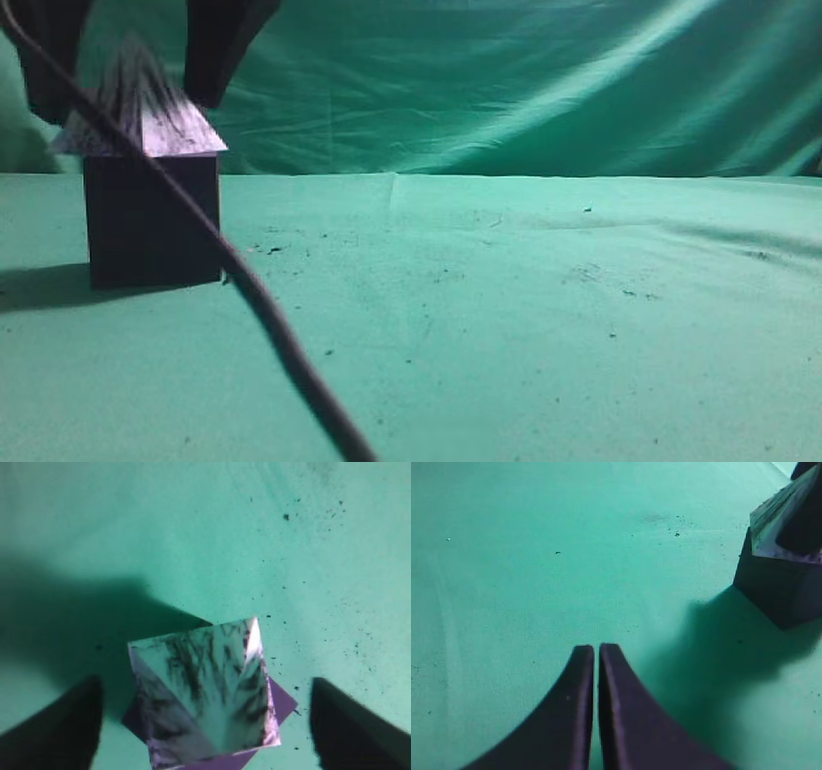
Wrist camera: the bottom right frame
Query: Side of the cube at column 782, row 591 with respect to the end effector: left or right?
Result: Pretty sure it's right.
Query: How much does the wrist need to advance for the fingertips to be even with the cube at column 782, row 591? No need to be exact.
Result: About 150 millimetres.
